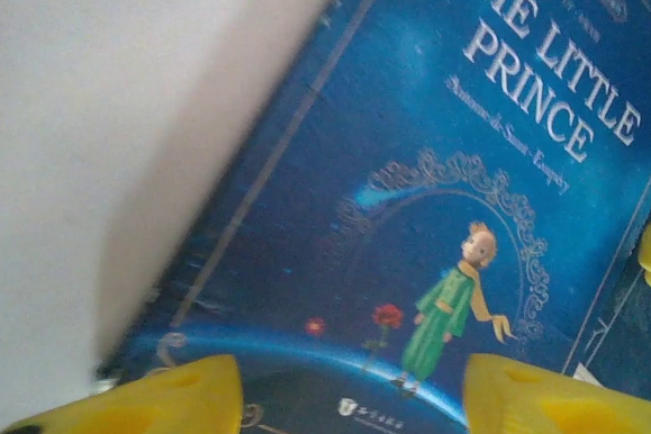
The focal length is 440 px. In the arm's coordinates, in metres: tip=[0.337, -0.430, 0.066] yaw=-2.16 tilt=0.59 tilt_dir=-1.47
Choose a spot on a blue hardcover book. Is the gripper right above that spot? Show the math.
Blue hardcover book: at (435, 199)
Going straight down, the gripper lands at: (300, 333)
Gap right in the image ~ 0.043 m
Gap up in the image ~ 0.035 m
Image right, in the arm's axes = (cos(yaw), sin(yaw)) = (cos(-2.16), sin(-2.16)) = (-0.556, -0.831)
Image up, in the arm's axes = (-sin(yaw), cos(yaw)) = (0.831, -0.556)
Move = gap right * image right + gap up * image up = 0.043 * (-0.556, -0.831) + 0.035 * (0.831, -0.556) = (0.005, -0.055) m
New position = tip + move = (0.337, -0.430) + (0.005, -0.055) = (0.342, -0.485) m
Distance to move = sqrt(0.005**2 + (-0.055)**2) = 0.055 m
Lined up (within 0.02 m)? 0.055 >= 0.02, so no
